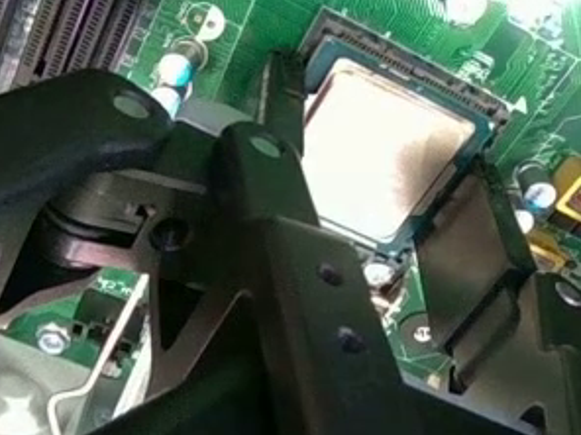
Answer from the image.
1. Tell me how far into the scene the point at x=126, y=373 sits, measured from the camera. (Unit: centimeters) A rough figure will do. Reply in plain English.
The camera is separated from the point at x=126, y=373 by 19 centimeters.
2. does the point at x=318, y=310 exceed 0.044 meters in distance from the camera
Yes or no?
yes
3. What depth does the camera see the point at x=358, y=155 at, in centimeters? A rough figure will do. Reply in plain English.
Looking through the camera, the point at x=358, y=155 is about 15 centimeters away.
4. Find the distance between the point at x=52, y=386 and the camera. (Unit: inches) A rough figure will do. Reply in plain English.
The distance between the lens and the point at x=52, y=386 is 8 inches.
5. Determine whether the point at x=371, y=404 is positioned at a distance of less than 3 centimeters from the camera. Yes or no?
no
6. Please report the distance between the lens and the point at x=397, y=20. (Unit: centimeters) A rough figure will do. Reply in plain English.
Along the camera's viewing axis, the point at x=397, y=20 is 14 centimeters out.
